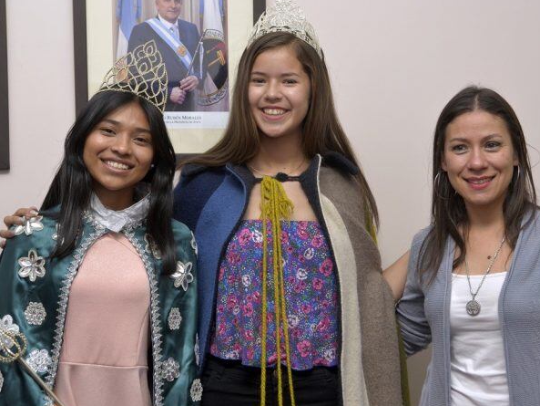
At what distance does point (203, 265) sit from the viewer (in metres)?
1.75

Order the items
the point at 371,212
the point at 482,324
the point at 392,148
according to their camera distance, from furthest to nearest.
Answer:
the point at 392,148, the point at 371,212, the point at 482,324

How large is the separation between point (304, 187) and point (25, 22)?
3.49ft

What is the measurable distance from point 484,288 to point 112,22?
4.59 feet

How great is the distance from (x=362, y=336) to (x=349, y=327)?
2.9 inches

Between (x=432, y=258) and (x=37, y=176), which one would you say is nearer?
(x=432, y=258)

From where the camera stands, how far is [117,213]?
1637mm

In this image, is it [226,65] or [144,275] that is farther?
[226,65]

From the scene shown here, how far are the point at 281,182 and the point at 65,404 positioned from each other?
77 cm

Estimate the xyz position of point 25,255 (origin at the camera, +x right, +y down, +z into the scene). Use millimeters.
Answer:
(-551, 119, 1543)

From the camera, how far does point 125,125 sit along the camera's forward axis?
1.62 meters

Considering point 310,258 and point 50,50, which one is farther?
point 50,50

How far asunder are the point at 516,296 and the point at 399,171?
889mm

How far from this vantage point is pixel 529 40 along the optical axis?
2330 millimetres

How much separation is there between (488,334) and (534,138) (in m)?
1.05

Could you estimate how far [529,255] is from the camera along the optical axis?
59.7 inches

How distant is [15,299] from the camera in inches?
59.8

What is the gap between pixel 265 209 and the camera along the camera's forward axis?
1740mm

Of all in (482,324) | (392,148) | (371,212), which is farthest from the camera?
(392,148)

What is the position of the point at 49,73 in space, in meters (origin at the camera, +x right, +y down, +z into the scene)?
(-0.70, -0.41, 2.16)

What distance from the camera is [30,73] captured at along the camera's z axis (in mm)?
2156

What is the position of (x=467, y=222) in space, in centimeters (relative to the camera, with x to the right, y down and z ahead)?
(49, 5, 170)

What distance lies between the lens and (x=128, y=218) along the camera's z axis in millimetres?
1646
